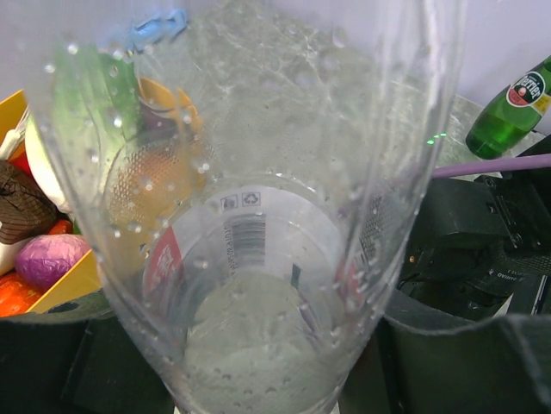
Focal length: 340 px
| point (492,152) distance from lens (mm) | 506 |
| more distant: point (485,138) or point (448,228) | point (485,138) |
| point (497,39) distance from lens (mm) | 542 |
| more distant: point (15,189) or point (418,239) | point (15,189) |
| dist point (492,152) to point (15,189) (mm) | 616 |
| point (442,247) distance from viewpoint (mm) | 188 |
